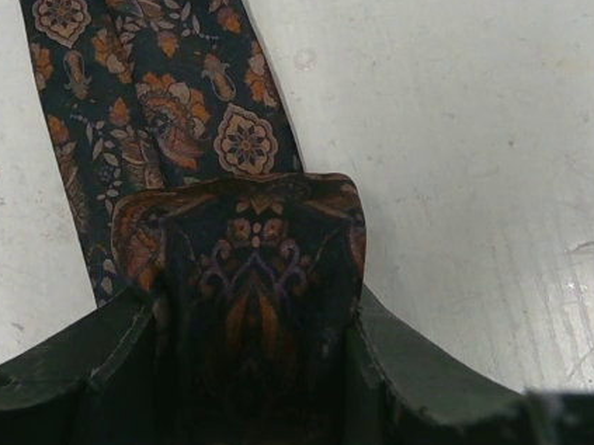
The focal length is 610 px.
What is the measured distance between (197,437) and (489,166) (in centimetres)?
9.3

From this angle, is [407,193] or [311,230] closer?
[311,230]

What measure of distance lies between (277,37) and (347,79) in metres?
0.023

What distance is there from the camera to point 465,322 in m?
0.147

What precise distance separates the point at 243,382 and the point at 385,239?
0.194 feet

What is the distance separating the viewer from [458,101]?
0.507ft

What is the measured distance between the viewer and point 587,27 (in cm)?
15.2

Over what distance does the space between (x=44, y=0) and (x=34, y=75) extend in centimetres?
2.2

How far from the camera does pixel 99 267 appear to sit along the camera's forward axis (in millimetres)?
157

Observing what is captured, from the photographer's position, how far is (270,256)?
0.109m

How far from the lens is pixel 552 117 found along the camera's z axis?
0.150m

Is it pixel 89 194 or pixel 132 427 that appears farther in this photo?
pixel 89 194

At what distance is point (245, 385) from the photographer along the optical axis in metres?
0.109

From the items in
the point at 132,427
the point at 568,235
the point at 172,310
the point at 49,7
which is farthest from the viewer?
the point at 49,7

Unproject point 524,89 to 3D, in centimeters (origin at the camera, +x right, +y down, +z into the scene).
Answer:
(5.7, -3.3, 15.2)

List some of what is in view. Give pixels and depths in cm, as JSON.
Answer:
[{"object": "small coil", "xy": [257, 281], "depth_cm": 10.8}]

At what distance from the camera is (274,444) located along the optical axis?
113 mm

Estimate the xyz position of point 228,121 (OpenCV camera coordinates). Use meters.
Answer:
(-0.018, -0.026, 0.157)
